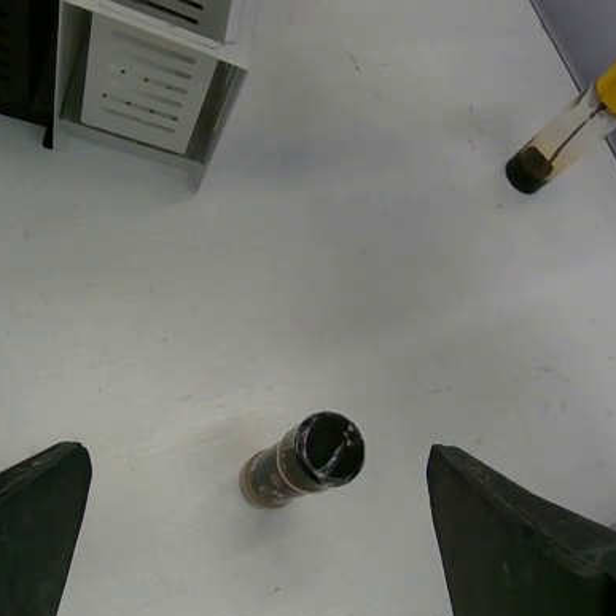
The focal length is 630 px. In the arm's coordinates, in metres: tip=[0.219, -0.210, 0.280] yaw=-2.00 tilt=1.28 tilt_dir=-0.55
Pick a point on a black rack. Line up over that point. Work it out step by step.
Black rack: pixel (5, 80)
Where the gripper would land: (111, 562)
Gap right in the image ≈ -0.103 m
Gap up in the image ≈ 0.293 m
Image right, in the arm's axes = (cos(yaw), sin(yaw)) = (cos(-2.00), sin(-2.00)) = (-0.416, -0.909)
Image up, in the arm's axes = (-sin(yaw), cos(yaw)) = (0.909, -0.416)
Move = gap right * image right + gap up * image up = -0.103 * (-0.416, -0.909) + 0.293 * (0.909, -0.416) = (0.309, -0.028) m
New position = tip + move = (0.219, -0.210) + (0.309, -0.028) = (0.528, -0.238) m
Length of the move = sqrt(0.309^2 + (-0.028)^2) = 0.310 m
Lined up already (within 0.02 m)? 0.310 >= 0.02, so no
